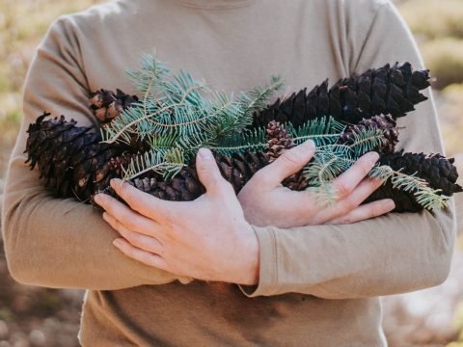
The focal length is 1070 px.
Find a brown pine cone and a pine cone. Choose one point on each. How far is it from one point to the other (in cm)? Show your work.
Brown pine cone: at (110, 104), depth ≈ 119.9 cm
Pine cone: at (352, 97), depth ≈ 116.7 cm
Offset in the image plane ≈ 26.7 cm
Depth offset = 119.9 − 116.7 = 3.2 cm
Distance = √(offset in the image plane² + depth offset²) = √(26.7² + 3.2²) = 26.9 cm
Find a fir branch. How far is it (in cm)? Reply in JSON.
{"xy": [412, 187], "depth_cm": 112.0}
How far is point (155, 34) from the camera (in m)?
1.334
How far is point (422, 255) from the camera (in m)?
1.193
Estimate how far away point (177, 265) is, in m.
1.148
